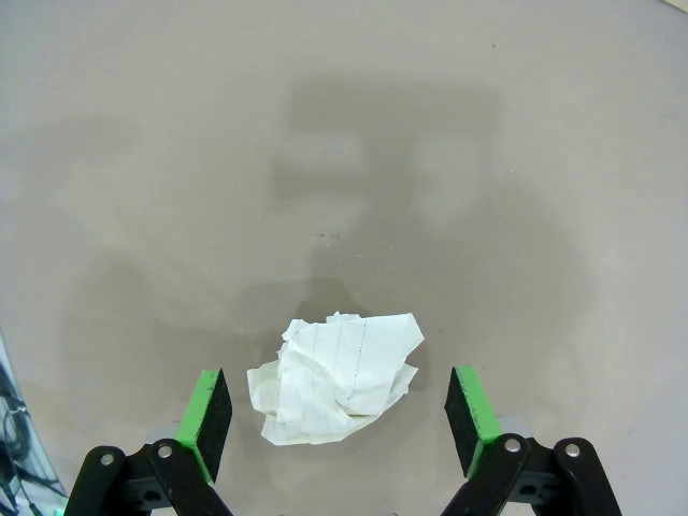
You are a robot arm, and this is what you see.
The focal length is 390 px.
(1) Camera-to-pixel (399, 29) range?
[A] 0.23 m [B] 0.07 m [C] 0.41 m [D] 0.13 m
Solution: [D]
(2) Estimate the distance between the camera and the crumpled white lined wad seen at (339, 378).
[A] 0.19 m [B] 0.44 m [C] 0.13 m [D] 0.29 m
Solution: [C]
(3) Give me the range from the camera to pixel (277, 216).
[A] 0.48 m [B] 0.26 m [C] 0.86 m [D] 0.15 m
Solution: [D]
